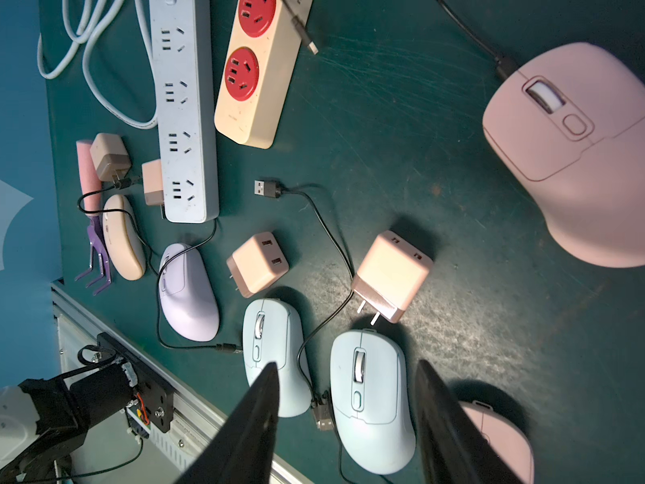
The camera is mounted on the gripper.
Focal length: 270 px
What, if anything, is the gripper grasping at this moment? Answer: Nothing
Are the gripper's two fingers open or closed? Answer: The gripper's two fingers are open, with a gap between them.
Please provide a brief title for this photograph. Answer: Assorted Electronics on a Green Surface
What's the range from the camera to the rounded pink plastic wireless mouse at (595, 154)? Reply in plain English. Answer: Looks like 113 mm.
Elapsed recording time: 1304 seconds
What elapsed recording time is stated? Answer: The stated elapsed recording time is 1304 seconds.
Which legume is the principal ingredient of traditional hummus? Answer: Chickpeas
